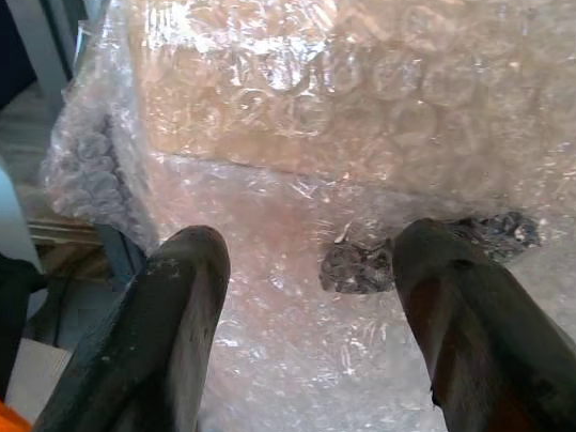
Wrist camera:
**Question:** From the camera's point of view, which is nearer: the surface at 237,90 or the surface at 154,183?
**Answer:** The surface at 237,90

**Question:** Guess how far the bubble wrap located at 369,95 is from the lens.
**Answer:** 9.4 cm

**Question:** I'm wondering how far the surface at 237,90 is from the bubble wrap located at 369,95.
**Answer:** 3.0 cm

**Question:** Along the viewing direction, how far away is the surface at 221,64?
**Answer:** 9.8 cm

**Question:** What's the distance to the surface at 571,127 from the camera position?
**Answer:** 9.2 cm

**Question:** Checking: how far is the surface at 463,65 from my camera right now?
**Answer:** 8.8 cm

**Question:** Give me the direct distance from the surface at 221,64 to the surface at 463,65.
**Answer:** 5.2 cm

